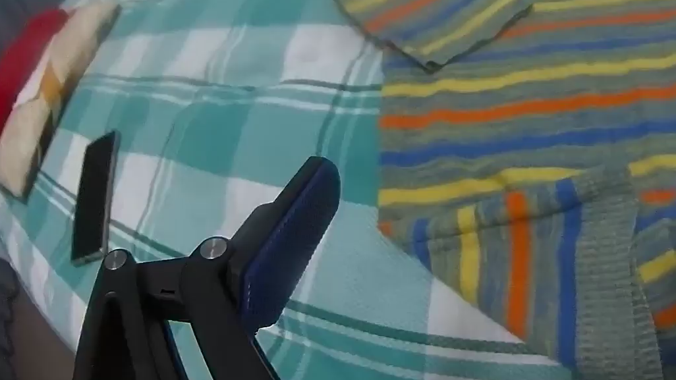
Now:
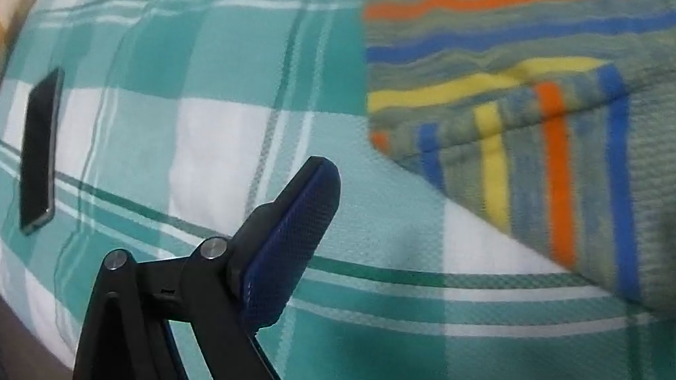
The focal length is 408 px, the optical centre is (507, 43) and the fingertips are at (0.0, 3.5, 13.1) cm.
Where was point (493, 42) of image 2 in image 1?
[482, 152]
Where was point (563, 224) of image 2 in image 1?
[519, 305]
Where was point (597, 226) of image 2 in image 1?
[546, 310]
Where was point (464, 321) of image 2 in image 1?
[439, 372]
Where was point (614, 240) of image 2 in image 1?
[558, 322]
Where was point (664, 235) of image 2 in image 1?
[599, 321]
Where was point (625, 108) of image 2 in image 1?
[578, 215]
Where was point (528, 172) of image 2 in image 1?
[495, 263]
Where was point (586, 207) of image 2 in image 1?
[538, 293]
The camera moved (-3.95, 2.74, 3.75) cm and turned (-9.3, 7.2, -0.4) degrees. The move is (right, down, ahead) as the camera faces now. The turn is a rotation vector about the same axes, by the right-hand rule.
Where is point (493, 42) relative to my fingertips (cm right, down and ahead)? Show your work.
Match in image 1: (482, 152)
Lens distortion: small
With the camera's turn undone = (482, 152) rotated by (9.3, -7.2, 0.4) degrees = (431, 84)
Parallax in x = 431 - 493 = -62 px
Pixels from centre = 431 - 507 = -76 px
Depth = (focal length · move right - pixels from centre · move ahead) / parallax = (408 · (-3.95) - (-76) · 3.75) / (-62) = (-1611.6 - (-285)) / (-62) = -1326.6 / (-62) = 21.4 cm
Right of the camera = (x - centre x) · depth / focal length = (493 - 507) · 21.4 / 408 = -0.7 cm
Down from the camera = (y - centre y) · depth / focal length = (42 - 43) · 21.4 / 408 = -0.1 cm
From the fingertips = (right, down, depth) - fingertips = (-0.7, -0.1, 21.4) - (0.0, 3.5, 13.1) = (-0.7, -3.6, 8.3) cm
Between the fingers? no
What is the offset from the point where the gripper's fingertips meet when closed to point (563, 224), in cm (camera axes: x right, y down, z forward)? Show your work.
Match in image 1: (519, 305)
Lens distortion: significant, but it mostly cancels in the depth
With the camera's turn undone = (519, 305) rotated by (9.3, -7.2, 0.4) degrees = (467, 220)
Parallax in x = 467 - 563 = -96 px
Pixels from centre = 467 - 507 = -40 px
Depth = (focal length · move right - pixels from centre · move ahead) / parallax = (408 · (-3.95) - (-40) · 3.75) / (-96) = (-1611.6 - (-150)) / (-96) = -1461.6 / (-96) = 15.2 cm
Right of the camera ≈ 2.2 cm
Down from the camera ≈ 7.3 cm
From the fingertips = (right, down, depth) - fingertips = (2.2, 7.3, 15.2) - (0.0, 3.5, 13.1) = (2.2, 3.8, 2.1) cm
Between the fingers? no
